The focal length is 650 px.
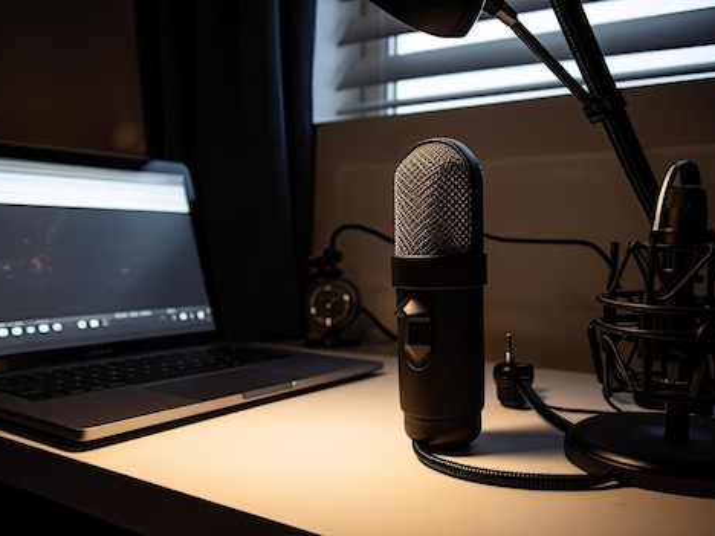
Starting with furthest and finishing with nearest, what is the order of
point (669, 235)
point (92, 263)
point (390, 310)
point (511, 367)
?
point (390, 310) > point (92, 263) > point (511, 367) > point (669, 235)

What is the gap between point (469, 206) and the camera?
47 centimetres

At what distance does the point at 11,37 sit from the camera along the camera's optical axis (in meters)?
1.23

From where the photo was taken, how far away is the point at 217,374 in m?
0.73

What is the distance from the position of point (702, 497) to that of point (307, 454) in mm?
271

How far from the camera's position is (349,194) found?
1.12 m

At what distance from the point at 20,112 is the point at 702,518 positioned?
1.27 meters

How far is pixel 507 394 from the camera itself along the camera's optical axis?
66 cm

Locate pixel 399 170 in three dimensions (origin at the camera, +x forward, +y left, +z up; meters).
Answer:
(0.50, -0.03, 0.07)

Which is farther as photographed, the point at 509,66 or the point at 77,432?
the point at 509,66

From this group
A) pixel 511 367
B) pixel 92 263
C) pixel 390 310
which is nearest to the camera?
pixel 511 367

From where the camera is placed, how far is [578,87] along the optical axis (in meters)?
0.55

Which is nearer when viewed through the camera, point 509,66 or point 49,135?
point 509,66

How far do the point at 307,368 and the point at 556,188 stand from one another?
16.8 inches

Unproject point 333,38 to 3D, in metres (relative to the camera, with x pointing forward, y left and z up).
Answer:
(1.21, 0.04, 0.42)

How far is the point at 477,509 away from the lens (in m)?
0.40

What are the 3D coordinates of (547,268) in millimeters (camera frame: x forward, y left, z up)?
(924, -265, 0)

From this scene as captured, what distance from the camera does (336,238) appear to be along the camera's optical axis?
1.14 m

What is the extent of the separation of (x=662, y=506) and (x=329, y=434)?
0.26 meters

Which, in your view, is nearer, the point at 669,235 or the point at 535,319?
the point at 669,235

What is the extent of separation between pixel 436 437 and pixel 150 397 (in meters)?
0.28

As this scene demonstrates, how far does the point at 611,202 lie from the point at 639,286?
4.5 inches

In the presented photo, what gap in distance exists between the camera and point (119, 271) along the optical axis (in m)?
0.89
